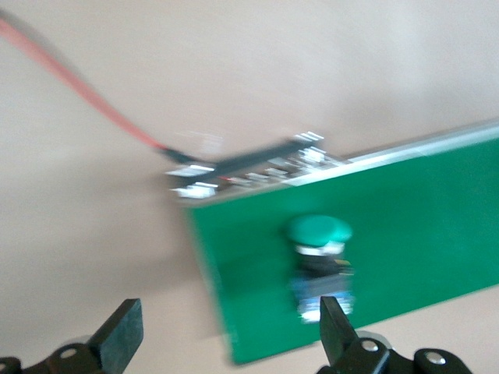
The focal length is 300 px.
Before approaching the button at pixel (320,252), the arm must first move 63 millimeters right and 8 millimeters up.
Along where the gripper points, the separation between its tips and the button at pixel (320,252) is 70 millimeters.
